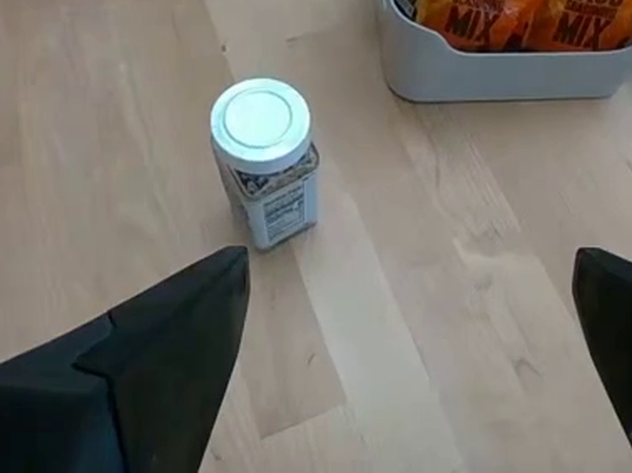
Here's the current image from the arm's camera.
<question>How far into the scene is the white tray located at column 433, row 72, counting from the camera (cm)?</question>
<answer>34.4 centimeters</answer>
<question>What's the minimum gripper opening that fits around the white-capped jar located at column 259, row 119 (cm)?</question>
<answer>4.6 centimeters</answer>
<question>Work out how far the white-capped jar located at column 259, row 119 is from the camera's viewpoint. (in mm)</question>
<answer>240 millimeters</answer>
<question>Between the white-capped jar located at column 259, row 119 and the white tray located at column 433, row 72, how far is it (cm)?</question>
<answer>14.4 centimeters</answer>
